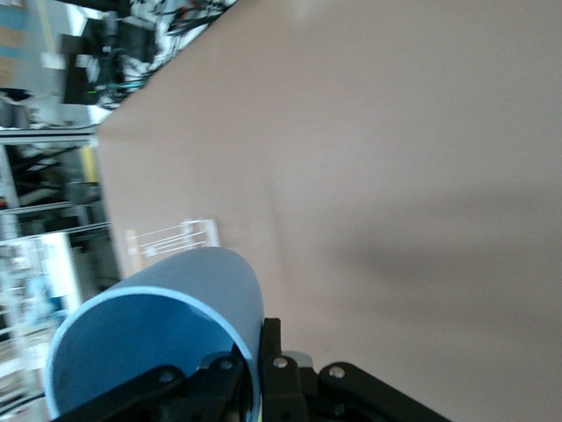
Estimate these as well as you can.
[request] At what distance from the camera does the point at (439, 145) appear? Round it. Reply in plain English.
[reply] The point at (439, 145) sits about 43 centimeters away.
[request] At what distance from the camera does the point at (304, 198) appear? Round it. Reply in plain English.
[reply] The point at (304, 198) sits about 61 centimeters away.
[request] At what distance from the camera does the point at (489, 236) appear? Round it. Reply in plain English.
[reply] The point at (489, 236) sits about 41 centimeters away.
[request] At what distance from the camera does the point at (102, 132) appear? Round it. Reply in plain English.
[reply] The point at (102, 132) sits about 128 centimeters away.
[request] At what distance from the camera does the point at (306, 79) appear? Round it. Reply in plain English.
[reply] The point at (306, 79) sits about 56 centimeters away.
